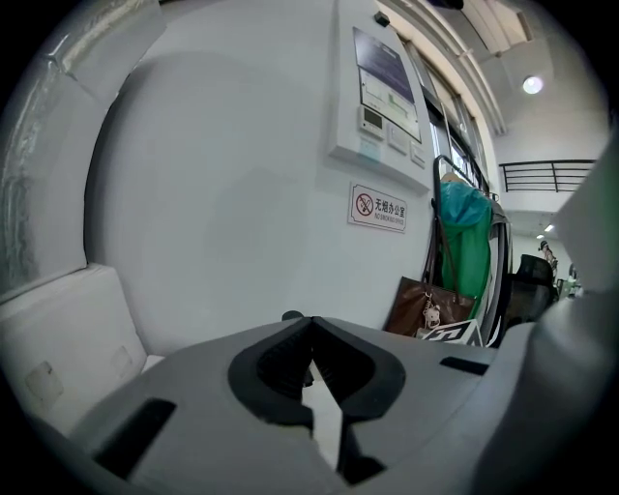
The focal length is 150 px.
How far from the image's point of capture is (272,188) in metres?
0.304

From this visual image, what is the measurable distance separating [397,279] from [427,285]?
12.1 centimetres

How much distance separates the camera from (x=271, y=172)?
0.981 feet

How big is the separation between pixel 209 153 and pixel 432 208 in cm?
73.5

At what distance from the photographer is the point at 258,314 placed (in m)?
0.323

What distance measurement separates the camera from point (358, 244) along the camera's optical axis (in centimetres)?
39.8

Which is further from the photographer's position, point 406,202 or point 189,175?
point 406,202

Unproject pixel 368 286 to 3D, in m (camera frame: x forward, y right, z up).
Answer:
(0.427, 0.182, -0.125)

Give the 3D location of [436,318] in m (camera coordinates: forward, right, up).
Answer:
(0.380, 0.439, -0.250)

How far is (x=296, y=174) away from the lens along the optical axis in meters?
0.319

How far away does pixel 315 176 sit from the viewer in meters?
0.336

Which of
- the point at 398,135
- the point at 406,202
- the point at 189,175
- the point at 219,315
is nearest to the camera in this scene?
the point at 189,175

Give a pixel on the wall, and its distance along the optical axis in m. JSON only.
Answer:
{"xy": [222, 193], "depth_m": 0.269}

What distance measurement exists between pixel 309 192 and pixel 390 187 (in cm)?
28.2

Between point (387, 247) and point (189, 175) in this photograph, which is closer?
point (189, 175)

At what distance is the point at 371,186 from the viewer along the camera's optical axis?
395 millimetres

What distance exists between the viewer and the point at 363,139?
1.040 ft

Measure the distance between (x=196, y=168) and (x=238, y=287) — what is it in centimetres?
27.5
